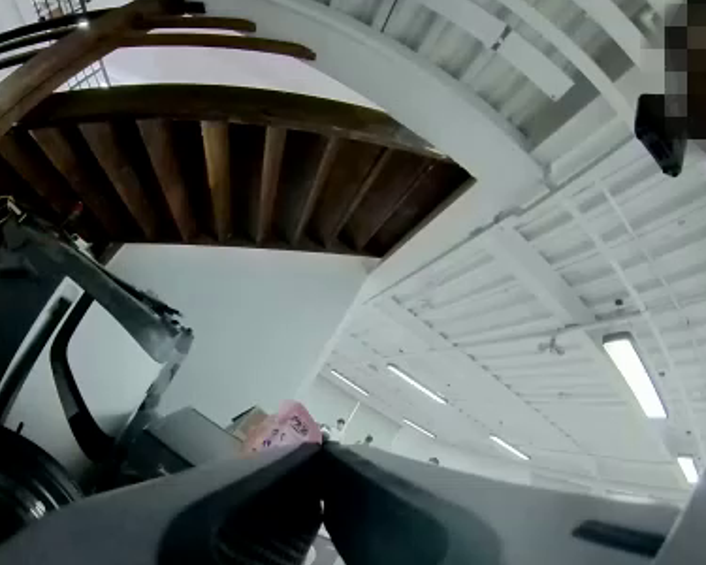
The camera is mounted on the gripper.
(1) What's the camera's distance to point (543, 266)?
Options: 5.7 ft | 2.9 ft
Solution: 5.7 ft
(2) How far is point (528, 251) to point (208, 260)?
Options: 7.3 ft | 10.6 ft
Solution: 7.3 ft
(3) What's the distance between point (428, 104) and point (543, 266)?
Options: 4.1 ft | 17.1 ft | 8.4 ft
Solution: 4.1 ft
